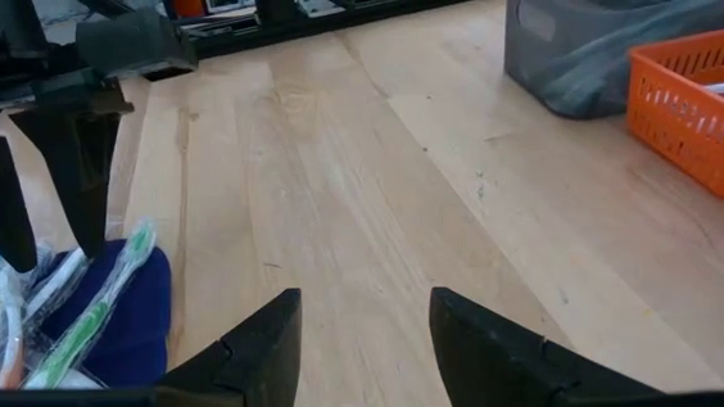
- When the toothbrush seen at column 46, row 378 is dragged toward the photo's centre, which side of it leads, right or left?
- right
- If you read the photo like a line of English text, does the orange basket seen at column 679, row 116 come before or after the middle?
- after
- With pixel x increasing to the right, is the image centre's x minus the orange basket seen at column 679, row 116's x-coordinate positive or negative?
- negative
